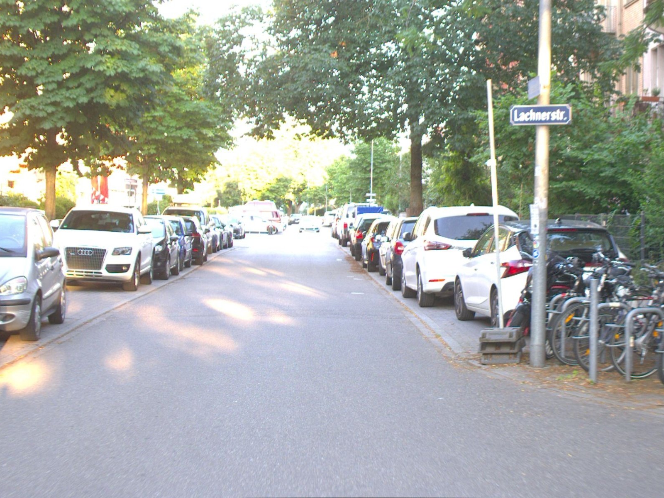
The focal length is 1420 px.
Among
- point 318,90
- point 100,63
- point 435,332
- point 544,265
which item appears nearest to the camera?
point 544,265

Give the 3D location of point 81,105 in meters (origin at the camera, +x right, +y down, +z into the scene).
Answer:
(-5.14, -2.94, 29.29)

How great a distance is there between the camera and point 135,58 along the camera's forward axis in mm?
30185

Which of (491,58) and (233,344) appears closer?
(233,344)

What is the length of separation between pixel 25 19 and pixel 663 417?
21904mm

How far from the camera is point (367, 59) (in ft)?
146

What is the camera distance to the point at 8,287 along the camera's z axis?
16619mm

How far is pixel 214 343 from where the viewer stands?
1670 cm

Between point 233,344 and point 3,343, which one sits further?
point 233,344

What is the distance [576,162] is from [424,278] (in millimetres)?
9417

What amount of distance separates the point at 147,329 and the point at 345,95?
68.7ft

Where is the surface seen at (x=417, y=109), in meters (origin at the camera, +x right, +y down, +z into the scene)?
(2.40, -3.86, 39.68)

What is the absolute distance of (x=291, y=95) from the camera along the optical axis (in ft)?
130

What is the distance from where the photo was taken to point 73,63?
30.7 metres

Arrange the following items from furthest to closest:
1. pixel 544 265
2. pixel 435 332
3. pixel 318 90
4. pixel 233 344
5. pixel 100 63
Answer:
pixel 318 90 → pixel 100 63 → pixel 435 332 → pixel 233 344 → pixel 544 265

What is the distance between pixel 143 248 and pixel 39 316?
11174 mm

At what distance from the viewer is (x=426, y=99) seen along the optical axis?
128 feet

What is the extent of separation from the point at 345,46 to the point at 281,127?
3397 mm

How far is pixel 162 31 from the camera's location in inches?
1207

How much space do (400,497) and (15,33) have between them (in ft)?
79.4

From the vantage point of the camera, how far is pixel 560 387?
13312mm

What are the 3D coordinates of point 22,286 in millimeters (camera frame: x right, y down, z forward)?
(-3655, 445, 16830)
